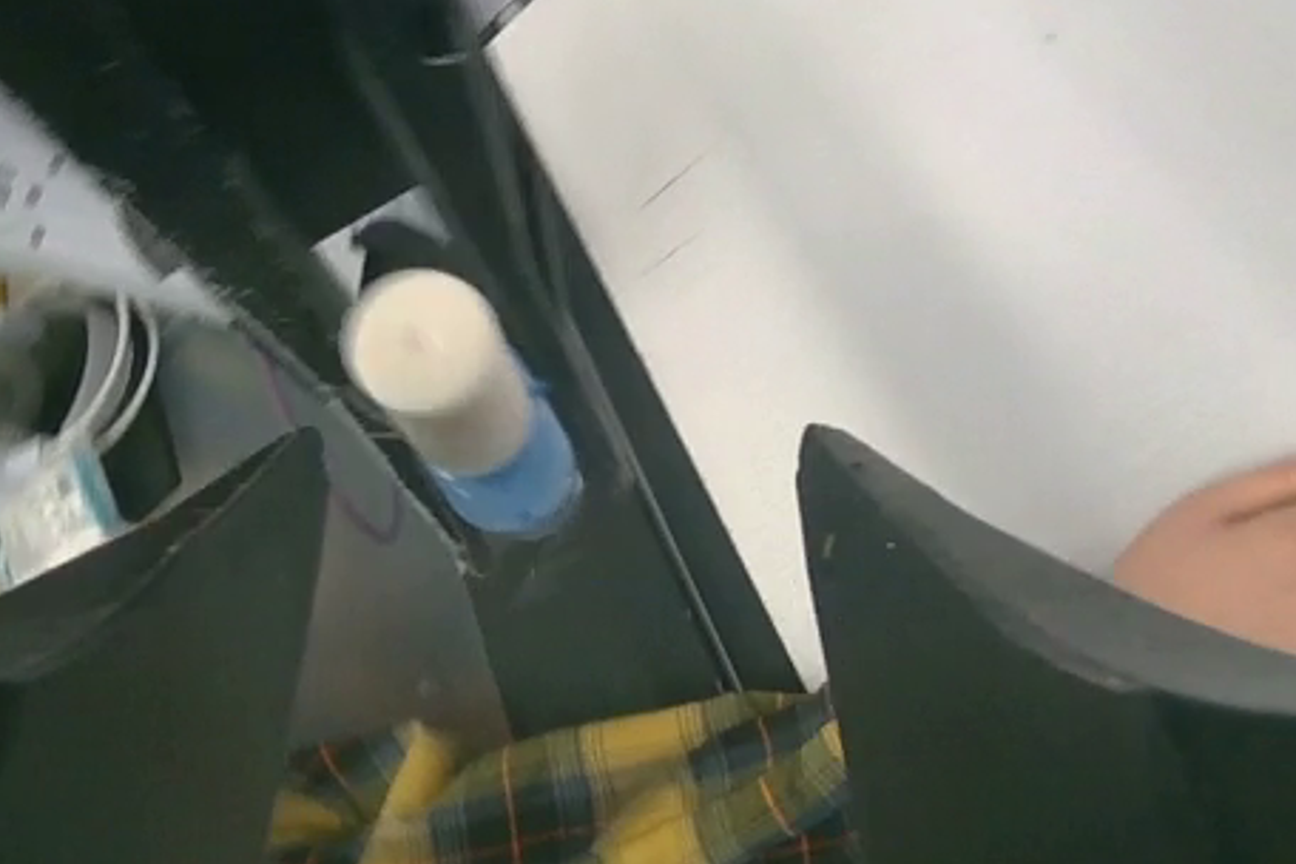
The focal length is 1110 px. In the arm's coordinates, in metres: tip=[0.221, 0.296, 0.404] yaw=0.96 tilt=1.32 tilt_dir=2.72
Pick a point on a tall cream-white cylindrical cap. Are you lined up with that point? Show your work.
Tall cream-white cylindrical cap: pixel (427, 351)
Where the gripper would land if lowered vertically: (562, 452)
Offset right in the image ≈ 0.014 m (as if seen from straight overhead; perspective puts the point's pixel left of the landing spot)
Offset up in the image ≈ 0.000 m
Image right, in the arm's axes = (cos(yaw), sin(yaw)) = (cos(0.96), sin(0.96)) = (0.574, 0.819)
Image up, in the arm's axes = (-sin(yaw), cos(yaw)) = (-0.819, 0.574)
Move = offset right × image right + offset up × image up = 0.014 × (0.574, 0.819) + 0.000 × (-0.819, 0.574) = (0.008, 0.011) m
Goal = tip + move = (0.221, 0.296) + (0.008, 0.011) = (0.229, 0.307) m
Length of the move = √(0.008² + 0.011²) = 0.014 m
Lined up (within 0.02 m)? 0.014 < 0.02, so yes
